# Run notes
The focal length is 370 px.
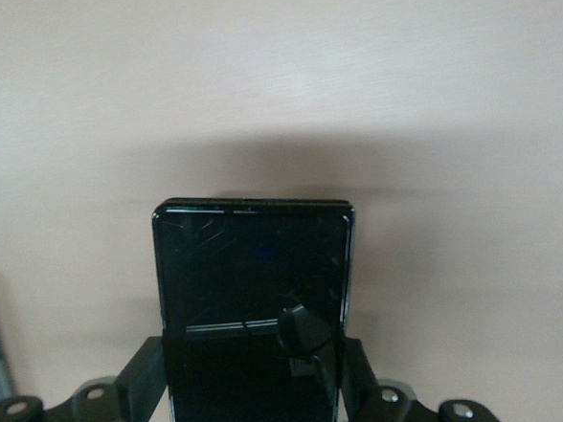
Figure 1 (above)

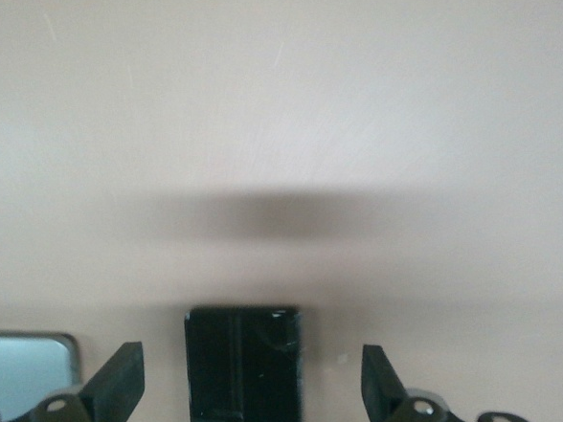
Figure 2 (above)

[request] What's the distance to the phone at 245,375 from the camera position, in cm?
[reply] 22.0
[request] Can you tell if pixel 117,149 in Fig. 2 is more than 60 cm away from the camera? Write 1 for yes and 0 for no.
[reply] 0
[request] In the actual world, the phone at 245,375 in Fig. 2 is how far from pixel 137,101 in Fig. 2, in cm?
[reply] 17.6
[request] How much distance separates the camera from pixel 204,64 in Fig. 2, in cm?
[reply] 21.6
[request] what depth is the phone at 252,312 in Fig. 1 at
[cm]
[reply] 13.7
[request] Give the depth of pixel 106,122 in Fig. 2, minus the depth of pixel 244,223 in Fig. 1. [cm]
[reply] 9.5
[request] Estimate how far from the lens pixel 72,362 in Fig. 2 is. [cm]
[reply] 23.2
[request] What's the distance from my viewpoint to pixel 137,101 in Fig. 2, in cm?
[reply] 22.1
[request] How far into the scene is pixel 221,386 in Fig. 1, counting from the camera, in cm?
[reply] 14.3
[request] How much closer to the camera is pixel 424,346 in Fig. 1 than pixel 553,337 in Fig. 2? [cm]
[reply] 3.9
